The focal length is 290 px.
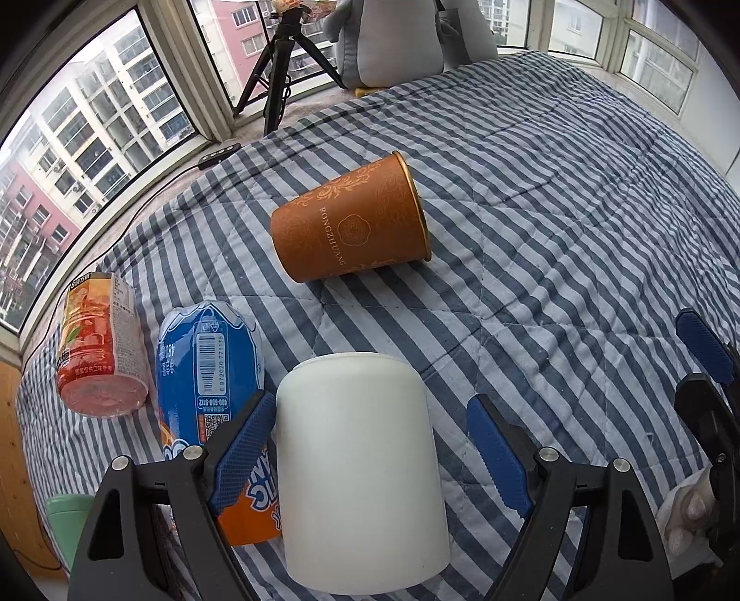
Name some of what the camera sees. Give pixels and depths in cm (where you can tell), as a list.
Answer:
- white cup (361,467): 8.8 cm
- blue-and-orange cup (208,370): 11.6 cm
- green cup (69,522)
- brown paper cup (351,222): 14.4 cm

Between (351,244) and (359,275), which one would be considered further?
(359,275)

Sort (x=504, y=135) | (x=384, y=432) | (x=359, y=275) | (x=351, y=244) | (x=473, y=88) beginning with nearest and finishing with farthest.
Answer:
(x=384, y=432)
(x=351, y=244)
(x=359, y=275)
(x=504, y=135)
(x=473, y=88)

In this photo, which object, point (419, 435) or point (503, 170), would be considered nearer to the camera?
point (419, 435)

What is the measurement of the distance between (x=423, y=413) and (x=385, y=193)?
0.353 feet

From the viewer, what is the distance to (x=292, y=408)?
10.5cm

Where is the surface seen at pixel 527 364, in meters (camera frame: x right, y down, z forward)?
(0.097, 0.031, 0.157)

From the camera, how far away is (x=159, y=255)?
0.771ft

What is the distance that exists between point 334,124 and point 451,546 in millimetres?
404

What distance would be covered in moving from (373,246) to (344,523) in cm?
13.2

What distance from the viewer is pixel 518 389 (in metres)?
0.15

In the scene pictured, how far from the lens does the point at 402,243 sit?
150 millimetres

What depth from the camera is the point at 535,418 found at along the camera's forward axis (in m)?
0.14

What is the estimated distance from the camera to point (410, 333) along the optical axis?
6.87 inches

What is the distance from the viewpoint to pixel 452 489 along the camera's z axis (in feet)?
0.44

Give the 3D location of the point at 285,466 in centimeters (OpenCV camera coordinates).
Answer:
(-3.4, 5.9, 9.7)

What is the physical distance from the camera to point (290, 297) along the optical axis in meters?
0.20

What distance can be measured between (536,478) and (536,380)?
0.10m
